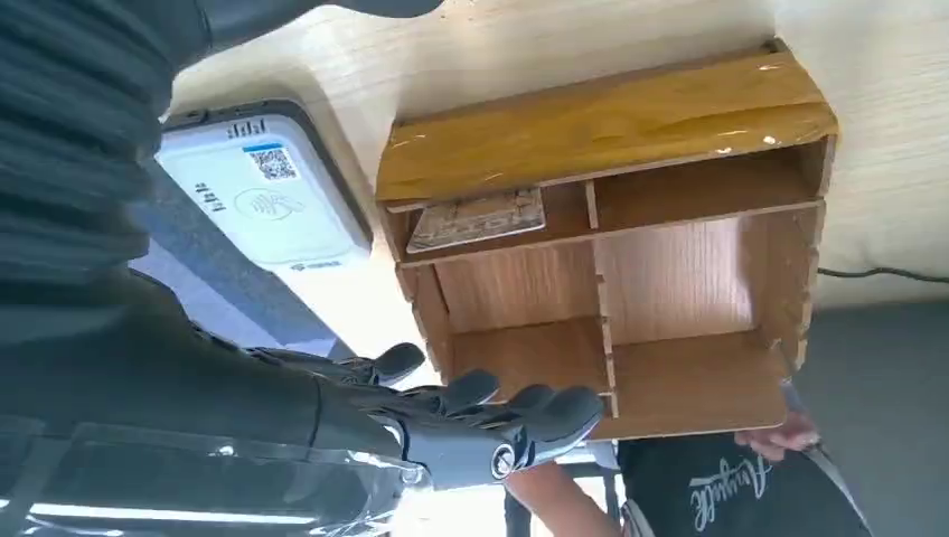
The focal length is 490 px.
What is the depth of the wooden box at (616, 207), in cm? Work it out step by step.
True span ≈ 20.0 cm
Edges: (590, 82), (664, 434)
Span in the image = √((664 − 590)² + (434 − 82)²) = 360 px
Depth = focal length × true span ÷ span in the image = 490 × 20.0 ÷ 360 = 27.2 cm
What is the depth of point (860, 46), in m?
0.238
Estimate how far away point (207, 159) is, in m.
0.260
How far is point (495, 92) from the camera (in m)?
0.259
